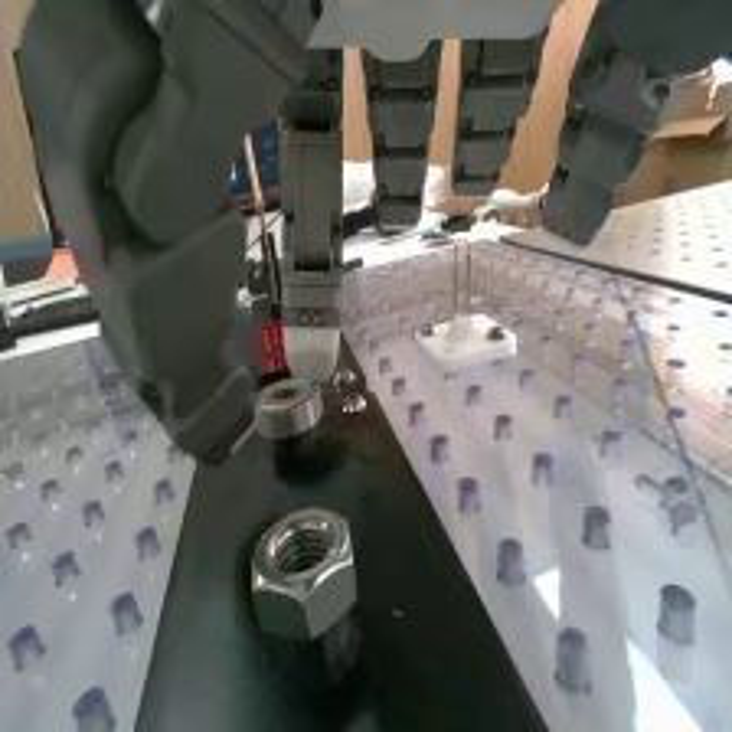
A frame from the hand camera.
So how much further back is pixel <351, 66> than pixel <540, 305>, then? Roughly is fine. Tell me briefly.
Around 78 inches deeper.
So how much further back is pixel <537, 266> than pixel <269, 495>, then? Roughly is fine. Tell me briefly.
Around 8 inches deeper.
So how much further back is pixel <691, 89> than pixel <501, 697>, then? Roughly is fine. Tell me briefly.
Around 95 inches deeper.
Let me know whether pixel <200, 547> is farther from the camera than 7.5 inches. (yes/no)
No.
What distance is there between pixel <540, 305> and pixel <200, 547>? Roughly is fine. Answer in a sentence.
My estimate is 8 inches.
Tell me how far it is between pixel <501, 697> and pixel <351, 66>. Roughly is fine. Answer in a sentence.
That's roughly 97 inches.
